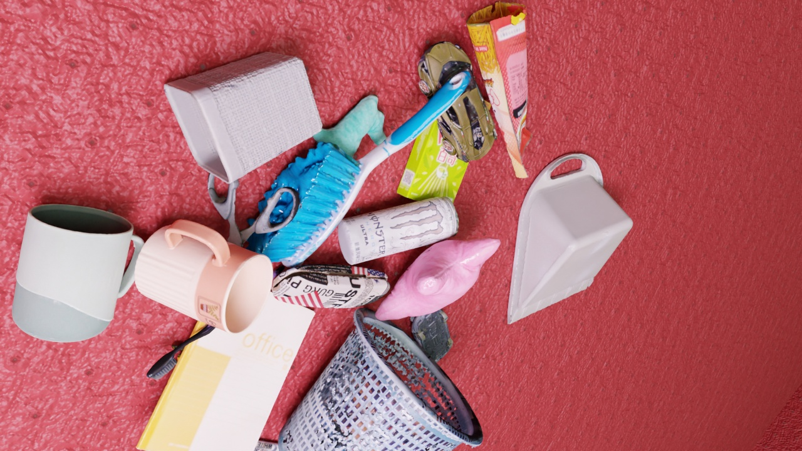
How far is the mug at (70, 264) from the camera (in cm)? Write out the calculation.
Opposite edges: (73, 205), (73, 341)
Actual span ~ 12.6 cm
Span in pixels = 341 - 205 = 136 px
Focal length ~ 570 px
Depth = focal length * actual span / span in pixels = 570 * 12.6 / 136 = 52.8 cm
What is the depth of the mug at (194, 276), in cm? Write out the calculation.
Opposite edges: (144, 244), (266, 300)
Actual span ~ 13.1 cm
Span in pixels = sqrt((266 - 144)**2 + (300 - 244)**2) = 134 px
Depth = focal length * actual span / span in pixels = 570 * 13.1 / 134 = 55.7 cm
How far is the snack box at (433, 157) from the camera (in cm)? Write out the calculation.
Opposite edges: (437, 123), (410, 198)
Actual span ~ 10.7 cm
Span in pixels = sqrt((437 - 410)**2 + (198 - 123)**2) = 80 px
Depth = focal length * actual span / span in pixels = 570 * 10.7 / 80 = 76.2 cm
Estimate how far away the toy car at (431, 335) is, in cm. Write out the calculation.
Opposite edges: (424, 315), (437, 361)
Actual span ~ 7.3 cm
Span in pixels = sqrt((437 - 424)**2 + (361 - 315)**2) = 48 px
Depth = focal length * actual span / span in pixels = 570 * 7.3 / 48 = 86.7 cm
